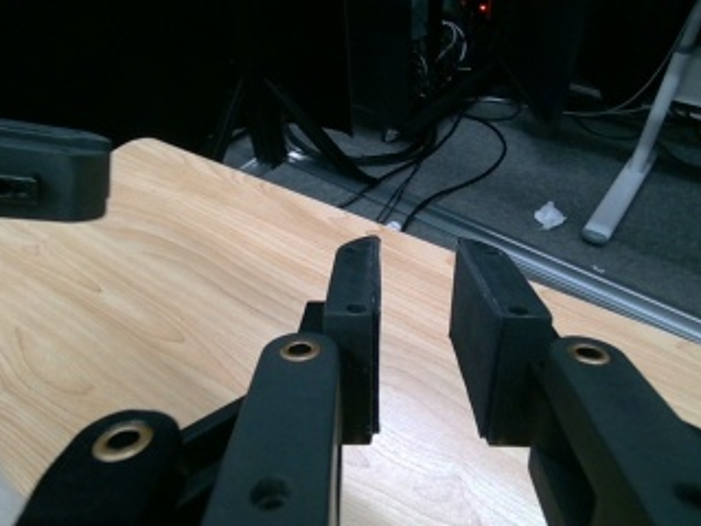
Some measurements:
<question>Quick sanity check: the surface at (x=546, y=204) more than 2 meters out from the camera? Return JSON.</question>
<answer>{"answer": false}</answer>
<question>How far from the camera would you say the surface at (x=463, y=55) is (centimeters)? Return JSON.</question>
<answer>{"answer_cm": 165.0}</answer>
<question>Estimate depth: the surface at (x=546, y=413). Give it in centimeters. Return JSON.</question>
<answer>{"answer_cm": 7.2}</answer>
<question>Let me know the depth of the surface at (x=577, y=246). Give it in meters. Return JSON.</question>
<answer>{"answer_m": 1.237}</answer>
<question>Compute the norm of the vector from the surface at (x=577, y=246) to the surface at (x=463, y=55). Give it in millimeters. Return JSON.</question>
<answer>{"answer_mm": 827}</answer>
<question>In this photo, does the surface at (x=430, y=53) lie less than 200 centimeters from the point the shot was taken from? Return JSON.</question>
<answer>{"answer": true}</answer>
